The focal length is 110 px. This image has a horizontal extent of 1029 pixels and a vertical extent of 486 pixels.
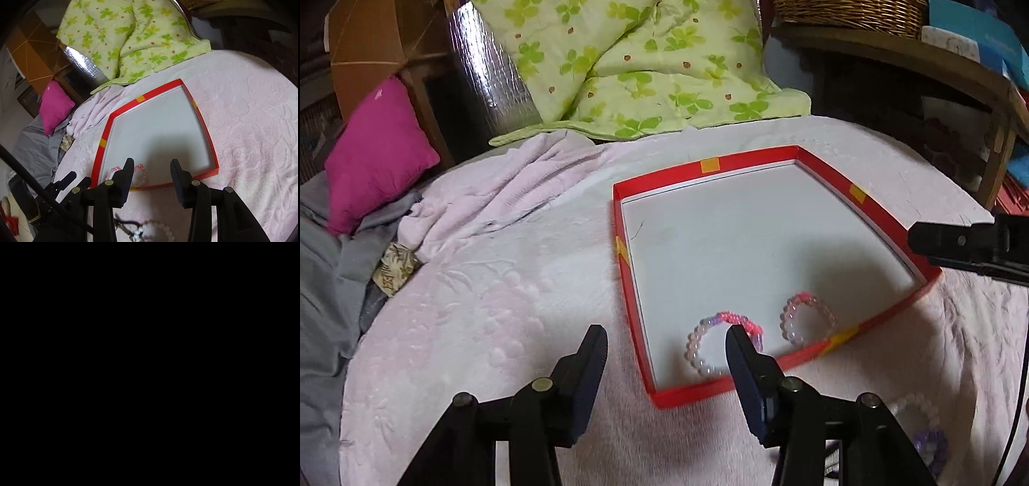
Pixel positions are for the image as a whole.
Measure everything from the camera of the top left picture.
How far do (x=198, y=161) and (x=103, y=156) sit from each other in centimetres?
24.4

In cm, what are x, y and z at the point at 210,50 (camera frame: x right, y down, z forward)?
(29.0, -39.6, 39.6)

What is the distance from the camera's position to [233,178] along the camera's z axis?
0.403 ft

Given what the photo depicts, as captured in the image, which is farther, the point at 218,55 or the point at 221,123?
the point at 218,55

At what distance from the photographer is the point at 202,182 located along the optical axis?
0.479 feet

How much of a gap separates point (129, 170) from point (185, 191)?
5.3 cm

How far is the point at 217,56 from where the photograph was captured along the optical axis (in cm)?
33.9

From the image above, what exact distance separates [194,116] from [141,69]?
0.496m

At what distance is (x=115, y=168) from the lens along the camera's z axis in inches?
9.45

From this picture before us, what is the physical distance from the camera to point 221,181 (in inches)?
5.18

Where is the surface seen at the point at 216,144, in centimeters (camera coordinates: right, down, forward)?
(11.1, 2.2, 17.2)

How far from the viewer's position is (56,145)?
1.854ft

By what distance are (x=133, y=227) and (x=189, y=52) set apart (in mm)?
641

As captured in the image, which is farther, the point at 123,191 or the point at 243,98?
the point at 243,98

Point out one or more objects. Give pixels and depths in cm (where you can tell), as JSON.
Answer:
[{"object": "shallow red-rimmed box", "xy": [186, 130], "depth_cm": 21.4}, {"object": "white bead bracelet", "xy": [154, 232]}]

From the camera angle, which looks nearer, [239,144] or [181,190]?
[181,190]

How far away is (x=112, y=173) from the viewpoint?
24.2 cm

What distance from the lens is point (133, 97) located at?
1.474 feet
